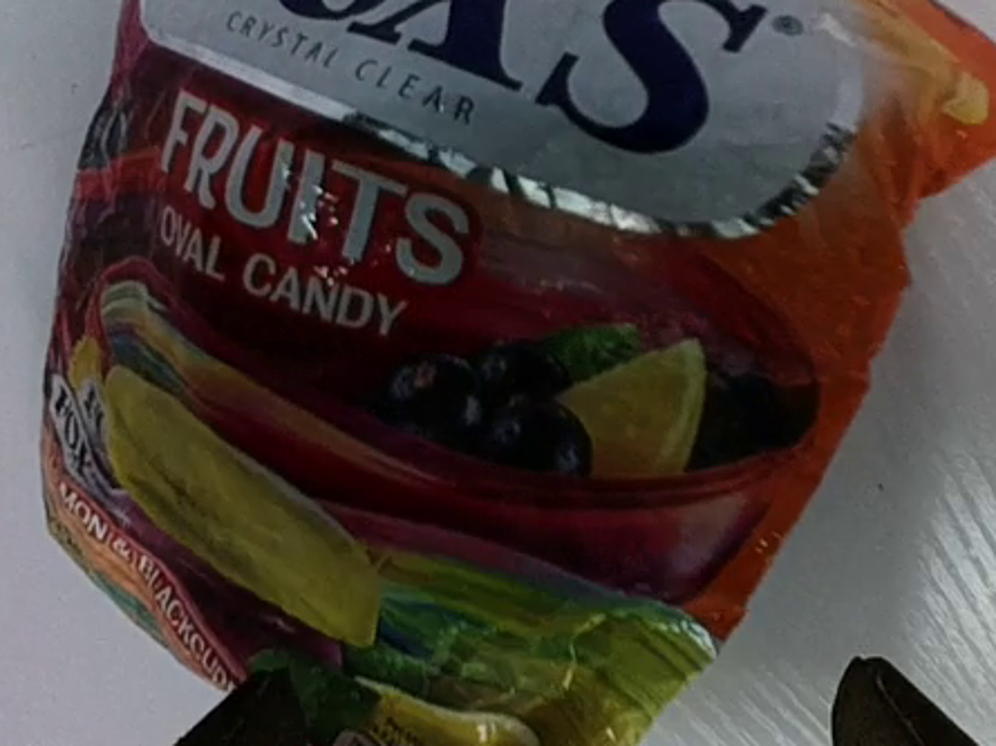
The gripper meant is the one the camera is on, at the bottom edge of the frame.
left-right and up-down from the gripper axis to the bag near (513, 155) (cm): left: 0, then up: 7
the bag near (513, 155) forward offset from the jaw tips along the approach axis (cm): 1
